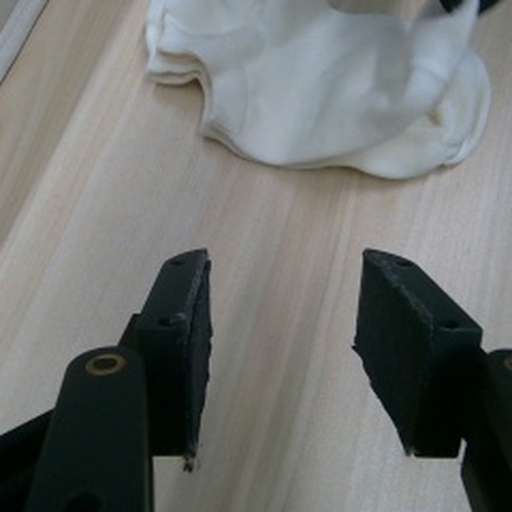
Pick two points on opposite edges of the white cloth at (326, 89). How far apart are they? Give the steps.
Physical span ≈ 12.3 cm
Endpoints: (205, 89), (489, 89)
Span in the image = 489 - 205 = 284 px
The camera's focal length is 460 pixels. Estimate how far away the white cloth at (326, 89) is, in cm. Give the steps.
Distance from the camera = focal length * physical span / span in the image = 460 * 12.3 / 284 = 19.9 cm
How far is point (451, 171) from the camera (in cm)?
18.7
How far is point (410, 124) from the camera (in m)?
0.193
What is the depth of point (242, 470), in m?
0.155
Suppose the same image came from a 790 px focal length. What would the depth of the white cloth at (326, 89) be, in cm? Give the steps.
Distance from the camera = focal length * physical span / span in the image = 790 * 12.3 / 284 = 34.2 cm
